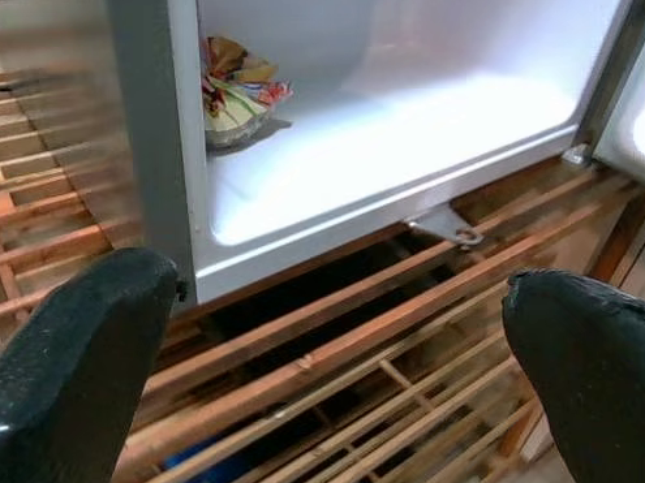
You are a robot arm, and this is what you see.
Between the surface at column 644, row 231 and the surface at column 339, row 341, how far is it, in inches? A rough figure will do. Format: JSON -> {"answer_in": 17}
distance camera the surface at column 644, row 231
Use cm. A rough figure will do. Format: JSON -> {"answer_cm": 57}
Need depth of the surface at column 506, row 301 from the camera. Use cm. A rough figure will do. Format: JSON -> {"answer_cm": 11}
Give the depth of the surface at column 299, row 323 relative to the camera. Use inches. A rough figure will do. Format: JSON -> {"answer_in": 11}
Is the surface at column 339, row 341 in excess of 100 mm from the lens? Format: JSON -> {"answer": true}
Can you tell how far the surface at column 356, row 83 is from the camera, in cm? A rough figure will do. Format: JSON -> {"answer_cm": 49}
